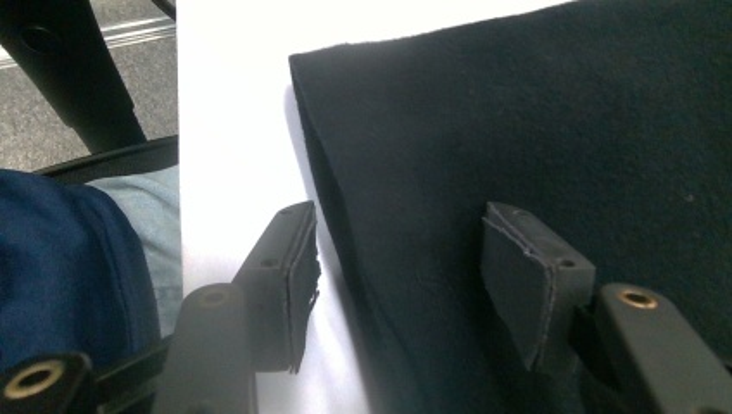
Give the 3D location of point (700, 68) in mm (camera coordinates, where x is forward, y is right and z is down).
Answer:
(148, 133, -55)

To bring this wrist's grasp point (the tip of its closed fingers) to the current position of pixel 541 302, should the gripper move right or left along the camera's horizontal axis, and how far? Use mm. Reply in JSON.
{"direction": "right", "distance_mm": 25}

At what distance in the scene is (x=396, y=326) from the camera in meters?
0.095

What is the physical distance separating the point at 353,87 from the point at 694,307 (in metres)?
0.121

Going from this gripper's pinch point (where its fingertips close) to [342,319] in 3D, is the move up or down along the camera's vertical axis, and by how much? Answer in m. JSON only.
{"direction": "down", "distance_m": 0.024}

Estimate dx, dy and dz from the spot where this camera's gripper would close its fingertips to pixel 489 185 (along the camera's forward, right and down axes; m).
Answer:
(0.006, 0.030, -0.013)

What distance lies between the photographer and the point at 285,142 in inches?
5.14

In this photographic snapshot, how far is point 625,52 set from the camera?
0.149 m

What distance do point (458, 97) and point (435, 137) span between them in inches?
0.75

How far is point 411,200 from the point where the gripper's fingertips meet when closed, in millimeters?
10

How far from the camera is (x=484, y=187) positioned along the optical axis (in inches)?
4.64

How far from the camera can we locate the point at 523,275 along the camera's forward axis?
0.256ft

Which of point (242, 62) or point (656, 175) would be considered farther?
point (242, 62)

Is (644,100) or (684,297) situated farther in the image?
(644,100)

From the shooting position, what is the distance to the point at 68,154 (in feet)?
3.044

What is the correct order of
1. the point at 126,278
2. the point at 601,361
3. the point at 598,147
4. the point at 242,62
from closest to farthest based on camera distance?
1. the point at 601,361
2. the point at 598,147
3. the point at 242,62
4. the point at 126,278

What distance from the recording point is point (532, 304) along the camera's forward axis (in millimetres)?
75

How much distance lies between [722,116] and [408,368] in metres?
0.149

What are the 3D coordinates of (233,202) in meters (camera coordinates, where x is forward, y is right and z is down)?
(0.118, -0.041, -0.001)

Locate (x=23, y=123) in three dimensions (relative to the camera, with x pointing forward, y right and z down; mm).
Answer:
(957, -879, -213)

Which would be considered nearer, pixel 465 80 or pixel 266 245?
pixel 266 245

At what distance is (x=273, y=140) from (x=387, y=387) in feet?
0.282

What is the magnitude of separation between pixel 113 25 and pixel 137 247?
3.980ft

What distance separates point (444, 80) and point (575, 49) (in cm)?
5.9

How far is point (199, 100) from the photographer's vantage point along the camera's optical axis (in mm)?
136

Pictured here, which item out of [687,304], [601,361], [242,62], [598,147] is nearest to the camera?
[601,361]

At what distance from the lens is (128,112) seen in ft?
1.182
